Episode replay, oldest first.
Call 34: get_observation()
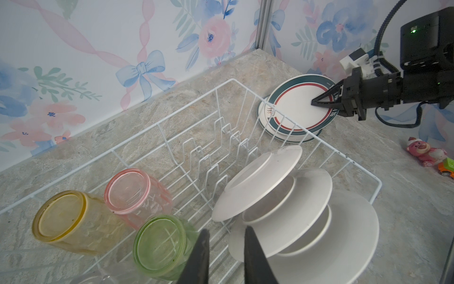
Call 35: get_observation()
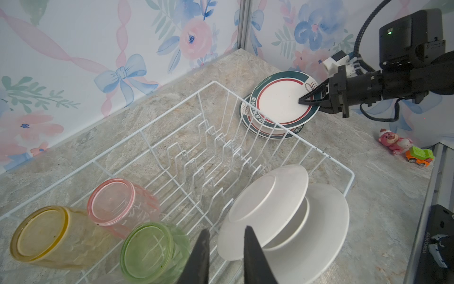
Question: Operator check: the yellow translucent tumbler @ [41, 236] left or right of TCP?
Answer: left

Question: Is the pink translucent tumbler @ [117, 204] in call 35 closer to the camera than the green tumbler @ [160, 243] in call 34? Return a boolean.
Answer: false

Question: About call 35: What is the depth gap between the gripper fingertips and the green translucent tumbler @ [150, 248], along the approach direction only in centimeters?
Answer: approx. 6.5 centimeters

